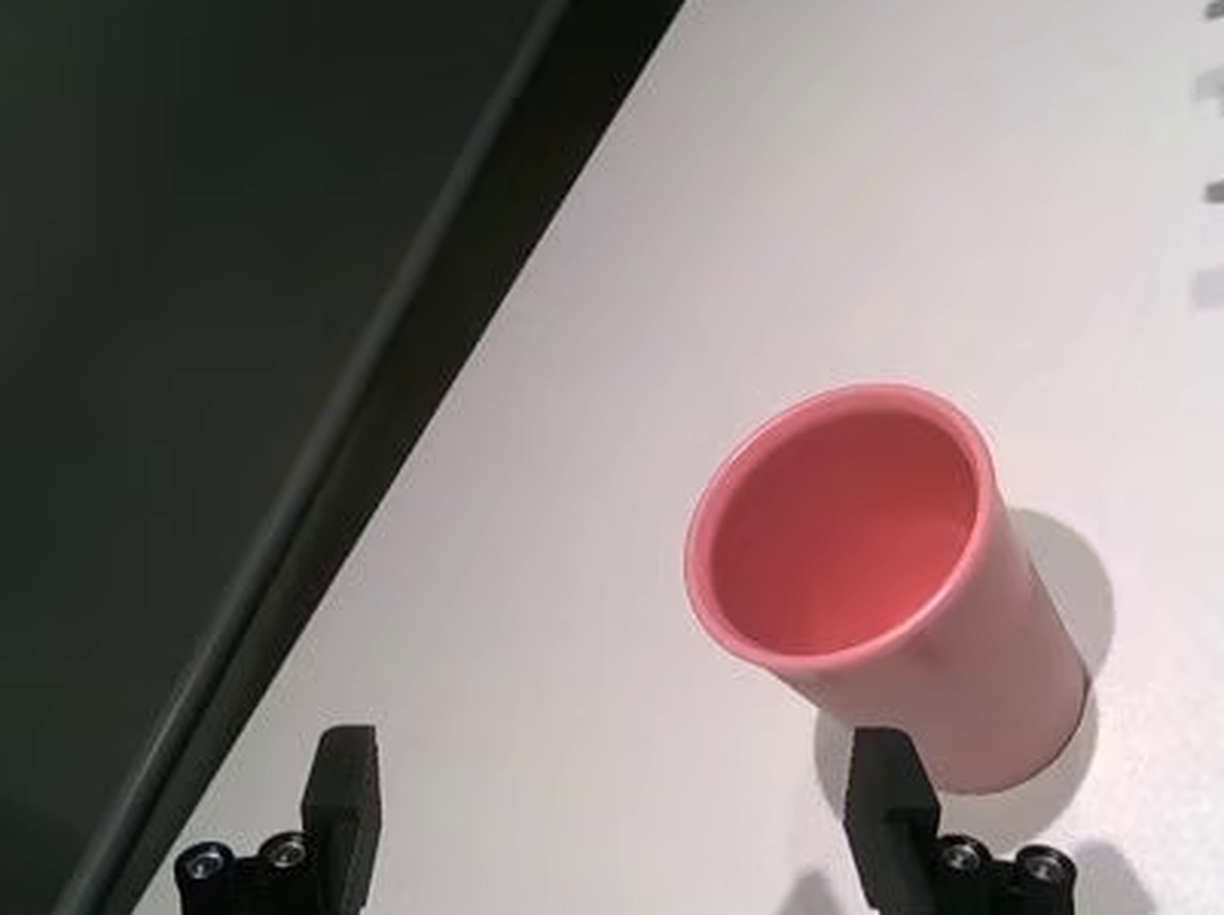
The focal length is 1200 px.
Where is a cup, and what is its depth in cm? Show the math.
Position in the image: (856, 559)
Opposite edges: (730, 457), (1084, 684)
Size in pixels = √((1084 − 730)² + (684 − 457)²) = 421 px
True size ≈ 9.5 cm
Distance from the camera = focal length × true size ÷ size in pixels = 1200 × 9.5 ÷ 421 = 27.1 cm
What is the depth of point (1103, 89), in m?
0.39
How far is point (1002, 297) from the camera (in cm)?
36.3
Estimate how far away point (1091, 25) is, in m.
0.41
